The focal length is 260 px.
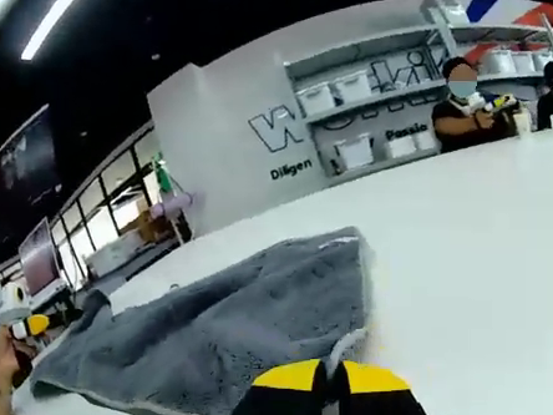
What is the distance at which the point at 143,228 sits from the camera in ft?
9.137

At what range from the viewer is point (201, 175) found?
2976 mm

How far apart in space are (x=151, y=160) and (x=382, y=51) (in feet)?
11.631

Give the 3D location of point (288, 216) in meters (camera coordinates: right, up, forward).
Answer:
(0.035, -0.026, 0.781)

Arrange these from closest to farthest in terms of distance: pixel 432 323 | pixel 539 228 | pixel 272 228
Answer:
pixel 432 323, pixel 539 228, pixel 272 228

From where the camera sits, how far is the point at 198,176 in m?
2.979

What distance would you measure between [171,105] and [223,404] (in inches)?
131.83

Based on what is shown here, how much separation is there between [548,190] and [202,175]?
3.041 m

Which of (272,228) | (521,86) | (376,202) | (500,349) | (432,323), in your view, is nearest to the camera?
(500,349)

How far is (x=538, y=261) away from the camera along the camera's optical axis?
0.117 m

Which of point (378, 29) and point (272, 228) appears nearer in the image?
point (272, 228)

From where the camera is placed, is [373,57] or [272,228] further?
[373,57]

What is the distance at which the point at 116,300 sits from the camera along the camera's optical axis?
2.142ft

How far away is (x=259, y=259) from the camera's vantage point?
0.335 m

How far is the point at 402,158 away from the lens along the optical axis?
6.292 feet

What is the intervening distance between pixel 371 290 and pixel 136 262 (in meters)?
2.605

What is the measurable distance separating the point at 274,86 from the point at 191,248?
7.481 ft

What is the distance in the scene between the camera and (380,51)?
223.0 cm

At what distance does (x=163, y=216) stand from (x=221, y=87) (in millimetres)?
1559

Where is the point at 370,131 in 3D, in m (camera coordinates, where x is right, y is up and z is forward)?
(0.946, 0.818, 2.558)

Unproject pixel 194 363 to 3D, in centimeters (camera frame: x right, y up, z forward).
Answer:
(-6.8, -11.5, 17.1)

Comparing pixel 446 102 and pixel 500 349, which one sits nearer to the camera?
pixel 500 349

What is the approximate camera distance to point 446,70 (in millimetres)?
1281
